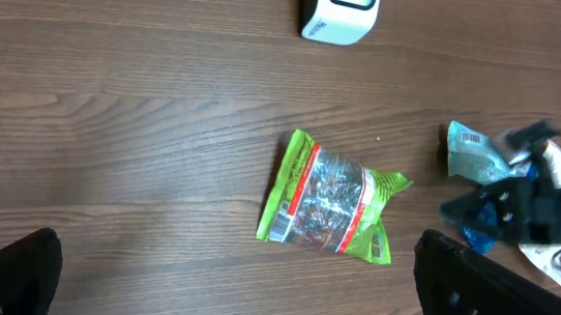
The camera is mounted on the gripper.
left or right the packet near (x=329, y=195)	Right
